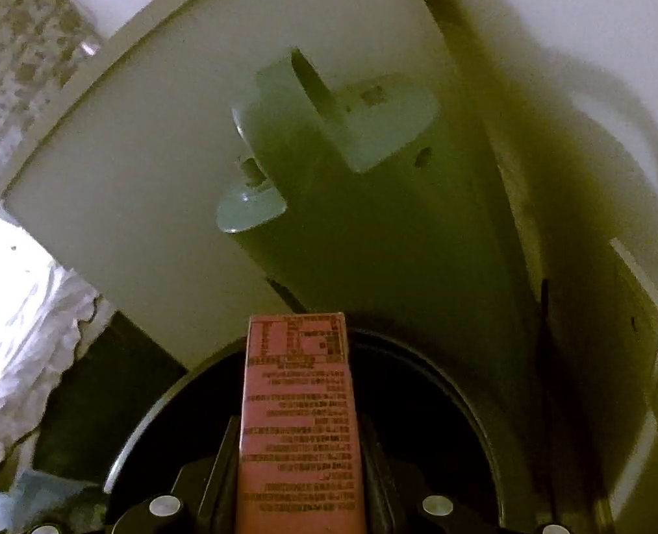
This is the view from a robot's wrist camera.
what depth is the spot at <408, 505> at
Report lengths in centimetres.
About 7.9 cm.
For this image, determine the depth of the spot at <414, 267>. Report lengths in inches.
About 9.7 in.
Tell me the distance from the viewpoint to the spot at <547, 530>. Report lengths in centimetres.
About 6.3 cm.
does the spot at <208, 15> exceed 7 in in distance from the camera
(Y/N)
Y.
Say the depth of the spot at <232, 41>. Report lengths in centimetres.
About 34.0 cm.
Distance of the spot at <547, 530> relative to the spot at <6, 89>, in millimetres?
About 2194 mm.
